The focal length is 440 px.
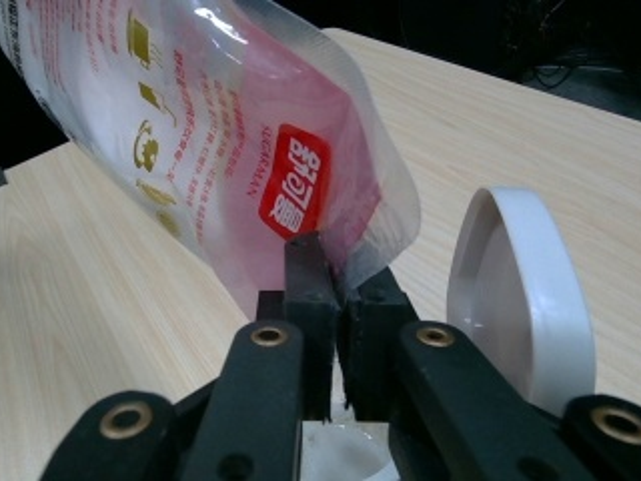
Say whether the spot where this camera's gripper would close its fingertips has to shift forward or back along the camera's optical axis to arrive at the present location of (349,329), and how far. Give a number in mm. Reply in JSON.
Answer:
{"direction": "back", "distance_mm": 30}

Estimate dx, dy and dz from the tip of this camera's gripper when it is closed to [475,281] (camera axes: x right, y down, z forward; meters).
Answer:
(0.056, 0.009, 0.052)

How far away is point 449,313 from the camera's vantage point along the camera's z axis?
17.3 centimetres

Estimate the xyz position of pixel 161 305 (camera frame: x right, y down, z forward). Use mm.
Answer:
(-125, 51, 334)

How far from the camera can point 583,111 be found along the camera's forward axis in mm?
454

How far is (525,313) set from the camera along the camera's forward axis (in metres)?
0.098

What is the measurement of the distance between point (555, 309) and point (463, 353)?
0.123 ft

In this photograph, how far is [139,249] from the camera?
1.250 feet

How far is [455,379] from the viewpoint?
63 mm

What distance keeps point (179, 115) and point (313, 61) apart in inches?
2.62

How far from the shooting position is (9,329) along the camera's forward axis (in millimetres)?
332

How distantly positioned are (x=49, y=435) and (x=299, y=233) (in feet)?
0.848

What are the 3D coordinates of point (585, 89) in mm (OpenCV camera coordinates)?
(934, -535, 1597)

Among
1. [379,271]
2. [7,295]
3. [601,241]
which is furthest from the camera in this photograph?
[7,295]

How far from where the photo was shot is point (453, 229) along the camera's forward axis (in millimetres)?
358

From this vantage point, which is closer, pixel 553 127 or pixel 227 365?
pixel 227 365

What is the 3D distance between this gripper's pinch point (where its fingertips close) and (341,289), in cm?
2.3

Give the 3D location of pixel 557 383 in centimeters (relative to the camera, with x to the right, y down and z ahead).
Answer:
(4.9, 3.0, 9.4)

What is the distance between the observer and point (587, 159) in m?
0.401

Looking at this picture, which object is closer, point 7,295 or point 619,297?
point 619,297

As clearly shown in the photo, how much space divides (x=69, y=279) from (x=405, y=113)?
1.243ft

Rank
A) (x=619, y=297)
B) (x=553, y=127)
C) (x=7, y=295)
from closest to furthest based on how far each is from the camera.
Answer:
1. (x=619, y=297)
2. (x=7, y=295)
3. (x=553, y=127)

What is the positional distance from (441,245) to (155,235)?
250 mm

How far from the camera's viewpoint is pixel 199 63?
120 millimetres

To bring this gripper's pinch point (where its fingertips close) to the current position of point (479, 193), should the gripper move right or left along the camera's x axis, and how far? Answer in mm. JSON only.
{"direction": "right", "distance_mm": 48}

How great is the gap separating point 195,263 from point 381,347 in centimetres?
30.5

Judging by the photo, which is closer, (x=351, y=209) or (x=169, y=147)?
(x=351, y=209)
